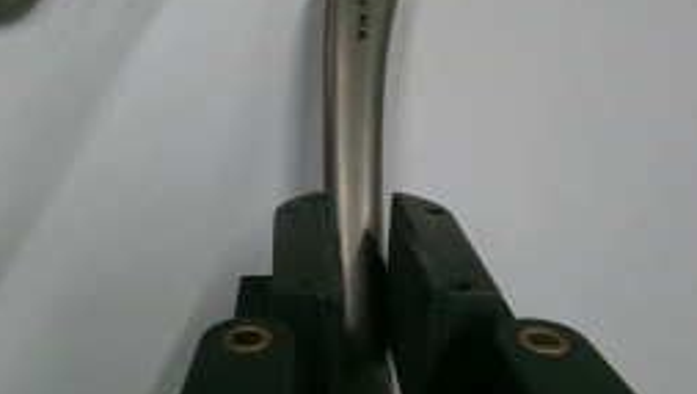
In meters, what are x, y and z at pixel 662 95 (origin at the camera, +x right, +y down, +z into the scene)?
(0.076, -0.025, 0.152)

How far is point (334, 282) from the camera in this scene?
77mm

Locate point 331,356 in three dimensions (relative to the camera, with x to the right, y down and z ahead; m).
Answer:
(-0.002, 0.021, 0.077)

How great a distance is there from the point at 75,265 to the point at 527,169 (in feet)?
0.333

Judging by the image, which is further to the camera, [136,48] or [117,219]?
[136,48]

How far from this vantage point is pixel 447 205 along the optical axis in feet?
0.439

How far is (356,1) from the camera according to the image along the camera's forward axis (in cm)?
12.4

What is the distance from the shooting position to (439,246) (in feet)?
0.277

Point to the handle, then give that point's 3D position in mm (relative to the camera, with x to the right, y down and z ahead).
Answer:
[356,125], at (1, -13, 111)

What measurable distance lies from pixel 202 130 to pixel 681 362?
11.2 centimetres

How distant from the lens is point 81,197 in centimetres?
12.7

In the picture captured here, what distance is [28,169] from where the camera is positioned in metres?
0.129

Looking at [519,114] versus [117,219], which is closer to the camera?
[117,219]

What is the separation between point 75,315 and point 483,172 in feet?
0.305

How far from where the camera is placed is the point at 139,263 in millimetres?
122

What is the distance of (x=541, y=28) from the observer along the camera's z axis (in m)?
0.159

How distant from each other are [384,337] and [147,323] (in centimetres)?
5.0

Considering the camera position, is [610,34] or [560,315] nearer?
[560,315]
